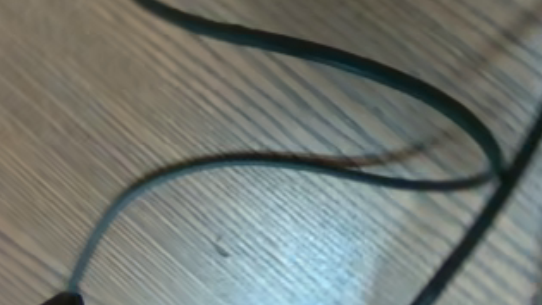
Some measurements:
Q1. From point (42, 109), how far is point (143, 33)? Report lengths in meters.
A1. 0.067 meters

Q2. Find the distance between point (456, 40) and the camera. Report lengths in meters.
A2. 0.184 meters

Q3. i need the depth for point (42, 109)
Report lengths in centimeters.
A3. 25.8 centimeters

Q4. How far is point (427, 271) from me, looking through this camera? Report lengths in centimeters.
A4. 21.6 centimeters

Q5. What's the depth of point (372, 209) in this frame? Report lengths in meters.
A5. 0.216 meters

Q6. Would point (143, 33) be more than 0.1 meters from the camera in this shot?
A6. yes

